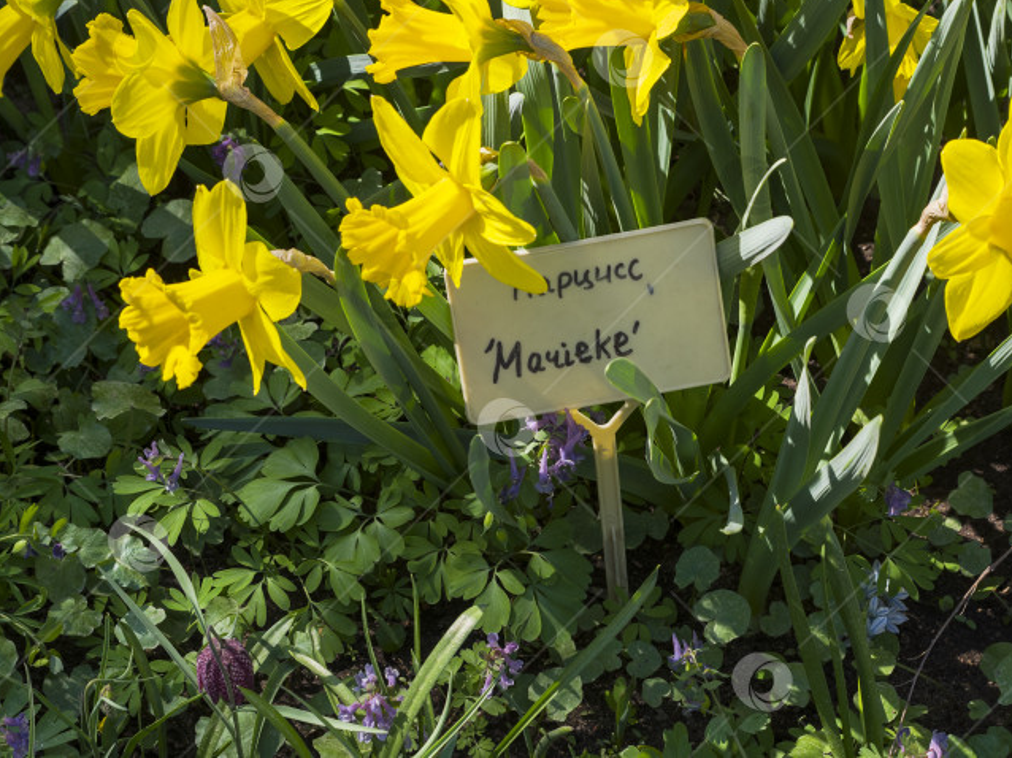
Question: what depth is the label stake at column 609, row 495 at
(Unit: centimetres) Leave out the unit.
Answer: 80.1

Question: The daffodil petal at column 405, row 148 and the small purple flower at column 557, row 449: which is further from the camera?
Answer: small purple flower

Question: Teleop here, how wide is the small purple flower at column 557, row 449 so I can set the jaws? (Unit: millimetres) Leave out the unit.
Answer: 28

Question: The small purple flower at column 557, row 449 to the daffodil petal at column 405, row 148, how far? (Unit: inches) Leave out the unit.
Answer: 8.6

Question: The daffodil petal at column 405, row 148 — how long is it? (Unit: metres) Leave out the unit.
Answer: 0.040

